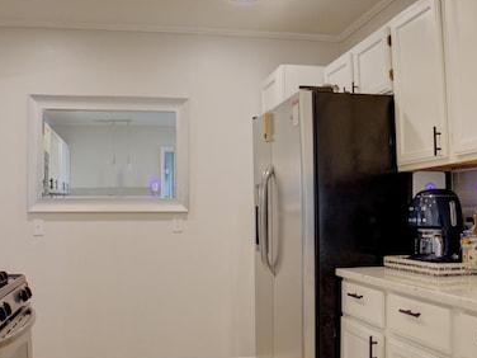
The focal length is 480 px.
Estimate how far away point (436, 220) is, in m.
2.24
